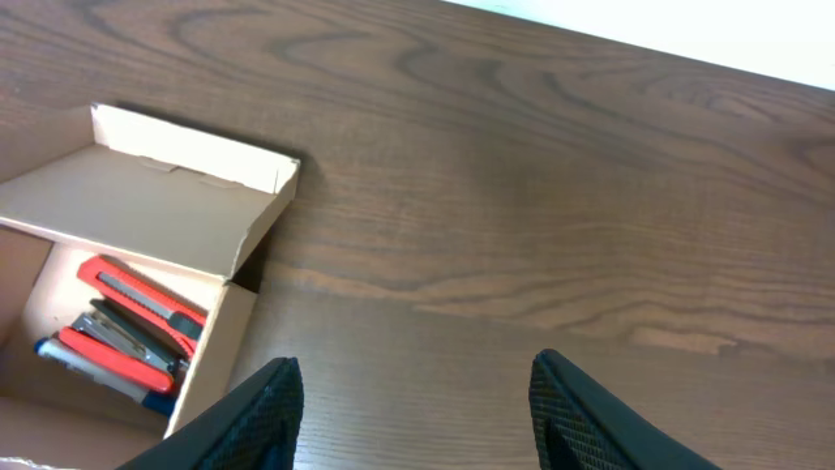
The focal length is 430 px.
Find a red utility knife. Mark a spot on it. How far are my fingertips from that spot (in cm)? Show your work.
Where the fingertips would meet: pixel (412, 388), depth ≈ 9.5 cm
Red utility knife: pixel (123, 364), depth ≈ 34.9 cm
Forward = object depth - fingertip depth = 34.9 - 9.5 = 25.4 cm
Right of the fingertips ≈ -24.1 cm
Down from the fingertips ≈ 7.5 cm
Total distance = √(forward² + right² + down²) = √(25.4² + (-24.1)² + 7.5²) = 35.8 cm
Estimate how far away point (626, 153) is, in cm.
47.6
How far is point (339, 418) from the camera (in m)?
0.380
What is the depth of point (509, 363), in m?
0.409
